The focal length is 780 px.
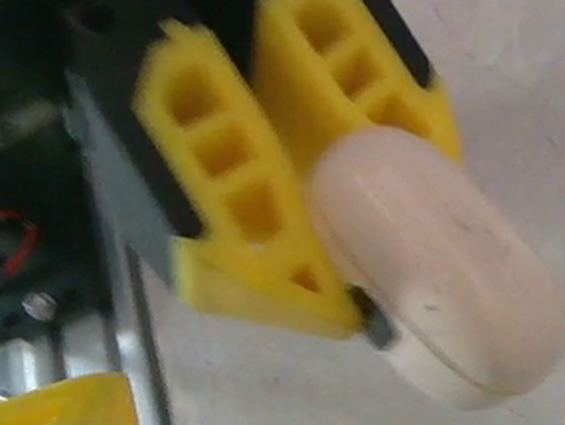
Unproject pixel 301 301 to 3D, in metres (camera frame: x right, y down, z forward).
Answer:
(0.004, 0.015, 0.141)

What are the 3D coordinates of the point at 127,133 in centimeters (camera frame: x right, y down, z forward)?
(-2.6, -1.4, 13.4)

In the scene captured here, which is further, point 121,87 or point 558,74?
point 558,74

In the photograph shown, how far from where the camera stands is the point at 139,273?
43.5 cm

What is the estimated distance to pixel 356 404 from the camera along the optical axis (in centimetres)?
36.9

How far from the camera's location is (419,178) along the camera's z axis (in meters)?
0.131

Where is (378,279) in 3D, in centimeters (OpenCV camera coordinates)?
(1.6, 1.1, 13.3)

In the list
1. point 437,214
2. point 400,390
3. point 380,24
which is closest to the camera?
point 437,214

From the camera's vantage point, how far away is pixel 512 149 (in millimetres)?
404

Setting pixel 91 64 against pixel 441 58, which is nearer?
pixel 91 64

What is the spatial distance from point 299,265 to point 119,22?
5.4 cm

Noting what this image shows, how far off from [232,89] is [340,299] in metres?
0.043

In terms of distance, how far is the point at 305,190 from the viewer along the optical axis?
0.471 feet

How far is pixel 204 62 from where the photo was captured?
0.140 m

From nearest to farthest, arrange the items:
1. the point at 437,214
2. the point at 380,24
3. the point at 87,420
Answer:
the point at 87,420 < the point at 437,214 < the point at 380,24

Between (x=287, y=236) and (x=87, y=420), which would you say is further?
(x=287, y=236)

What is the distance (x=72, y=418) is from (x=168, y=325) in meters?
0.336

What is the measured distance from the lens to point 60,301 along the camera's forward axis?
0.428 metres

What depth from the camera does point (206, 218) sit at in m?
0.137

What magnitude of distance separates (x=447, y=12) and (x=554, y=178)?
12.9 centimetres

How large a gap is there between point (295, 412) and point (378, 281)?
0.257 meters

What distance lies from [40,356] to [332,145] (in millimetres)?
326

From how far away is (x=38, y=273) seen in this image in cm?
43.6
